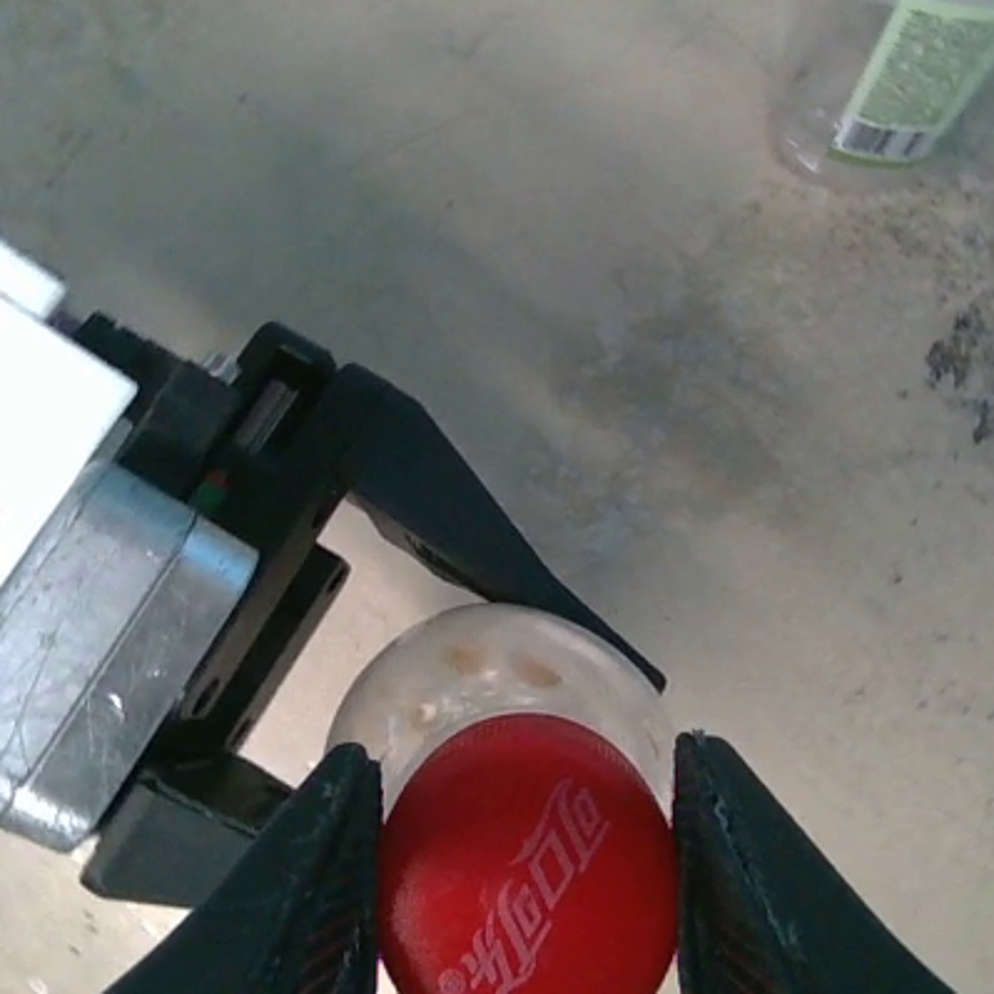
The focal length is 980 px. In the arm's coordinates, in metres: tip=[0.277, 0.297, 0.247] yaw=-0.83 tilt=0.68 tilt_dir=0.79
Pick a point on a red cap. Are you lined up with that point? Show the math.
Red cap: pixel (529, 850)
Going straight down, the gripper lands at: (531, 792)
Offset right in the picture ≈ 0.000 m
Offset up in the picture ≈ -0.004 m
Picture right, in the arm's axes = (cos(yaw), sin(yaw)) = (cos(-0.83), sin(-0.83)) = (0.675, -0.738)
Picture up, in the arm's axes = (-sin(yaw), cos(yaw)) = (0.738, 0.675)
Move = offset right × picture right + offset up × picture up = 0.000 × (0.675, -0.738) + (-0.004) × (0.738, 0.675) = (-0.003, -0.003) m
Goal = tip + move = (0.277, 0.297) + (-0.003, -0.003) = (0.274, 0.294) m
Length of the move = √((-0.003)² + (-0.003)²) = 0.004 m
Lined up (within 0.02 m)? 0.004 < 0.02, so yes
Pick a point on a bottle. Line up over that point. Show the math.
Bottle: pixel (878, 80)
Going straight down, the gripper lands at: (531, 792)
Offset right in the picture ≈ 0.095 m
Offset up in the picture ≈ 0.177 m
Picture right, in the arm's axes = (cos(yaw), sin(yaw)) = (cos(-0.83), sin(-0.83)) = (0.675, -0.738)
Picture up, in the arm's axes = (-sin(yaw), cos(yaw)) = (0.738, 0.675)
Move = offset right × picture right + offset up × picture up = 0.095 × (0.675, -0.738) + 0.177 × (0.738, 0.675) = (0.195, 0.049) m
Goal = tip + move = (0.277, 0.297) + (0.195, 0.049) = (0.472, 0.346) m
Length of the move = √(0.195² + 0.049²) = 0.201 m
Already lined up (within 0.02 m)? 0.201 ≥ 0.02, so no
